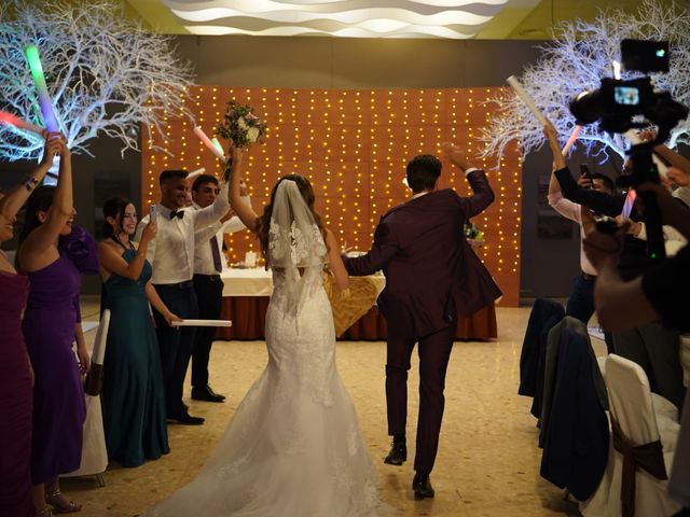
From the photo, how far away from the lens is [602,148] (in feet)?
40.6

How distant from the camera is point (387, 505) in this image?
12.0 feet

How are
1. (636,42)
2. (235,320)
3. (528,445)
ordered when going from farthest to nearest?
(235,320) → (528,445) → (636,42)

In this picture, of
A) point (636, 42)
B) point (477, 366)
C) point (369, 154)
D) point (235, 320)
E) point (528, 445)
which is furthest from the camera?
point (369, 154)

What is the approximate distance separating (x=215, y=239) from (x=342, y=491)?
8.90 feet

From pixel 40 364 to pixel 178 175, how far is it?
1.97 metres

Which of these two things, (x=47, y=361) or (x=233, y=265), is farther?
(x=233, y=265)

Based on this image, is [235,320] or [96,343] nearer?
[96,343]

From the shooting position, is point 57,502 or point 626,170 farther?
point 57,502

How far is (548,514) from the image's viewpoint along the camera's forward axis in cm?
369

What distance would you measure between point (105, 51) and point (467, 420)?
7.48 meters

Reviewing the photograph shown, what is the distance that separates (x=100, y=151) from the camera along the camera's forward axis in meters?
13.1

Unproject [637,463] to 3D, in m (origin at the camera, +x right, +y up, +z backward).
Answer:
(1.20, -0.84, -3.04)

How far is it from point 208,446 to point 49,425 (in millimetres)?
1450

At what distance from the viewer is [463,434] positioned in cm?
507

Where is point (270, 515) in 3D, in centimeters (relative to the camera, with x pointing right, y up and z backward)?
(-33, -115, -330)

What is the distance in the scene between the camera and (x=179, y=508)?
346 centimetres

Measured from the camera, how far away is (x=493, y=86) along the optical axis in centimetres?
1255

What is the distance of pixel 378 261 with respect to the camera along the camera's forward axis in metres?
3.93

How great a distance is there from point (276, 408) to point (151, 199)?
28.0 ft

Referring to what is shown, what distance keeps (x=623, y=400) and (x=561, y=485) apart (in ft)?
2.02

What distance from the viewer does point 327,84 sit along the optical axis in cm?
1273

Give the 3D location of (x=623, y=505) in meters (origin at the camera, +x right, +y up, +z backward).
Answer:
(1.14, -1.02, -3.04)
